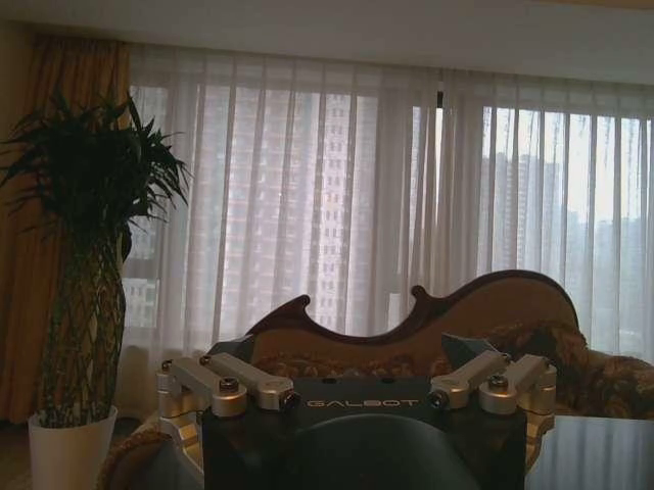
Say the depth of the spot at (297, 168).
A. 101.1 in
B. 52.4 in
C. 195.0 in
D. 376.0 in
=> A
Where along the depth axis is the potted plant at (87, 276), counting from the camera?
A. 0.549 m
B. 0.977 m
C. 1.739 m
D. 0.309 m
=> C
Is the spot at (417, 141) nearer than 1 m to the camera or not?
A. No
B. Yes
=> A
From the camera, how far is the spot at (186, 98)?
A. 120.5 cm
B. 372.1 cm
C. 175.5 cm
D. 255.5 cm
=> D
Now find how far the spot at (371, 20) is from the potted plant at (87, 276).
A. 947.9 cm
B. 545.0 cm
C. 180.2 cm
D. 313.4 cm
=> C
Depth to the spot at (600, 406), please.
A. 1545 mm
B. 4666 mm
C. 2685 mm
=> A
